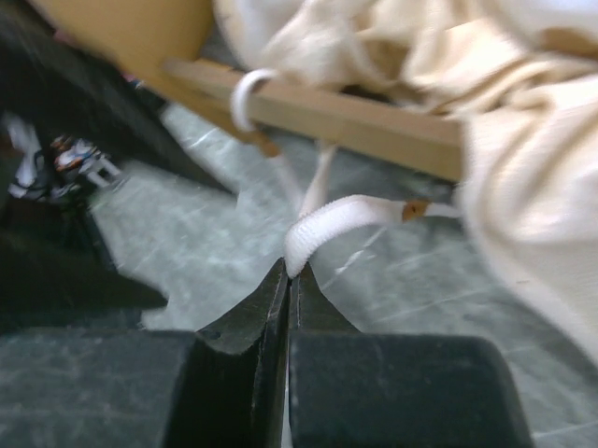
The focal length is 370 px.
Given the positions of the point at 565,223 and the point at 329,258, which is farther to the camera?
the point at 329,258

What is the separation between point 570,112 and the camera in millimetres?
98

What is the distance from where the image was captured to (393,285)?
9.13 inches

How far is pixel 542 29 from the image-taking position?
10.8 centimetres

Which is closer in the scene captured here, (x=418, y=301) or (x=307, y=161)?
(x=418, y=301)

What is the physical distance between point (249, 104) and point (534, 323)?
18.7cm

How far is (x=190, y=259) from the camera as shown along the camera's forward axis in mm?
317

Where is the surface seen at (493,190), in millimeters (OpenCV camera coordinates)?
(56, -9, 109)

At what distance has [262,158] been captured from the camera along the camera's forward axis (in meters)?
0.301

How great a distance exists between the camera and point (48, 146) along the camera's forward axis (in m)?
0.422

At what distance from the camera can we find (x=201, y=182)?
0.144 metres

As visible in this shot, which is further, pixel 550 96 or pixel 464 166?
pixel 464 166

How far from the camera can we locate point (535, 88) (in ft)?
0.357

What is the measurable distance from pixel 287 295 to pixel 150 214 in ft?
0.942

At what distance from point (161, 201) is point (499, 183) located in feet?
1.018

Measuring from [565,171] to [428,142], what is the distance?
0.148ft

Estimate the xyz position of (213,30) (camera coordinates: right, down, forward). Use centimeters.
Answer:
(-5.9, -12.2, 23.2)

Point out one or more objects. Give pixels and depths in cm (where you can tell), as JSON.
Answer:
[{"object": "thin white cord", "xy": [336, 217]}, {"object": "pet bed", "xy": [360, 118], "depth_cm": 14.5}]
